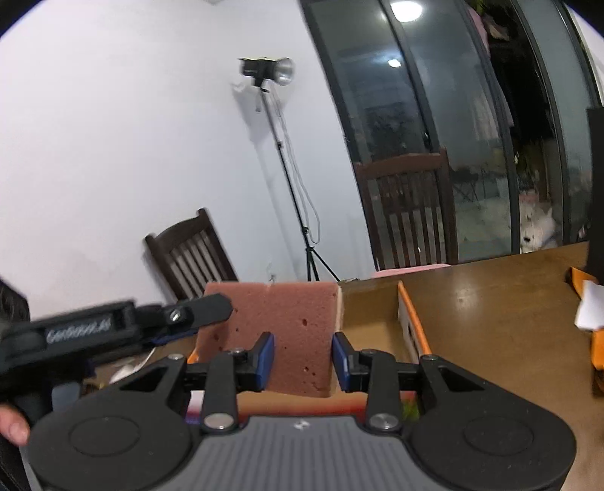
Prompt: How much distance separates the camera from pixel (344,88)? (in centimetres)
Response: 157.9 cm

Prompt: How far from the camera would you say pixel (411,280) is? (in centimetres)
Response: 55.3 cm

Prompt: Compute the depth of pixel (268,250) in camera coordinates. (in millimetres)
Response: 1774 mm

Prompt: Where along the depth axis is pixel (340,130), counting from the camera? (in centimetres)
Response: 165.3 cm

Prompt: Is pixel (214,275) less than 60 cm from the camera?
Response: No

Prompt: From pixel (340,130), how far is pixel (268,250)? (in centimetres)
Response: 91.8 cm

